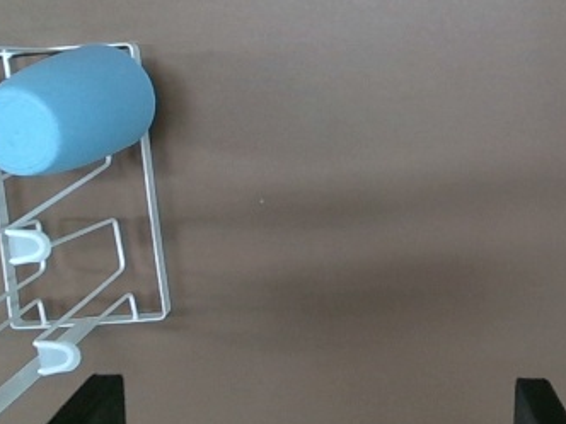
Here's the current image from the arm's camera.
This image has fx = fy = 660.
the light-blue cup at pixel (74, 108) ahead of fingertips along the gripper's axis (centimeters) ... 23.8
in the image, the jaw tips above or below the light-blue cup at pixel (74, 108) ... below
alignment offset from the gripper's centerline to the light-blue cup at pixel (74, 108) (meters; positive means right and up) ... [-0.165, 0.061]
